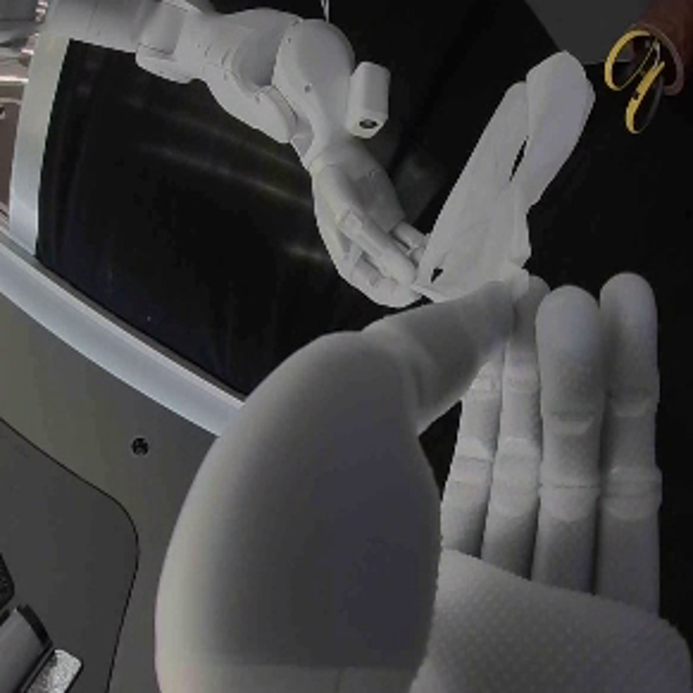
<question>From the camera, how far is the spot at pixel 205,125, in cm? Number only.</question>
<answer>105.3</answer>
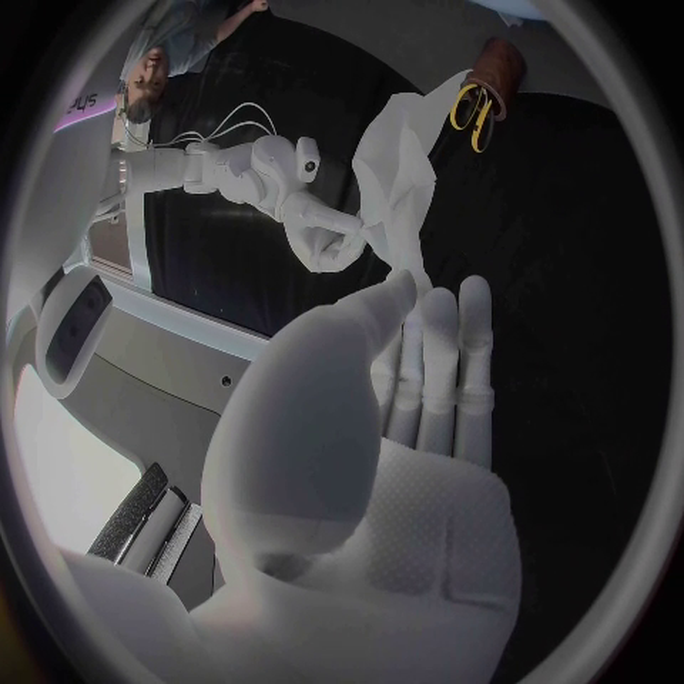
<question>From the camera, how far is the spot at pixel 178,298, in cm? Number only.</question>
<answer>131.9</answer>
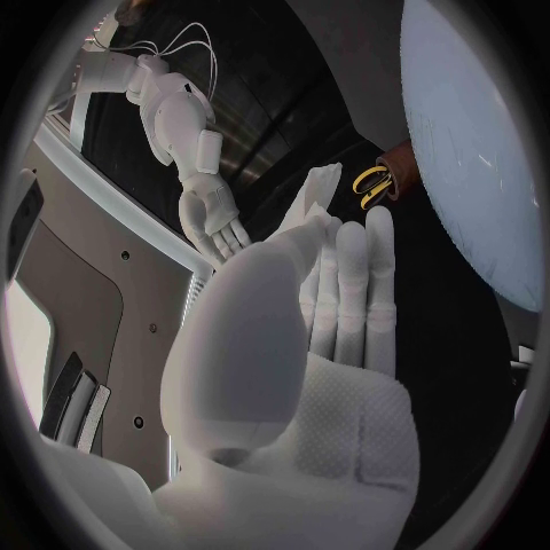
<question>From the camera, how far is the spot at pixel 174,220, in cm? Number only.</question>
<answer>133.9</answer>
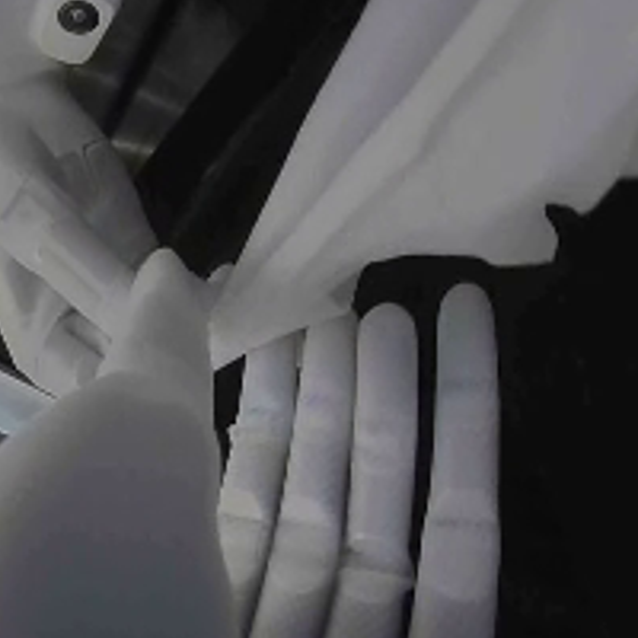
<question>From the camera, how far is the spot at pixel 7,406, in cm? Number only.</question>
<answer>127.8</answer>
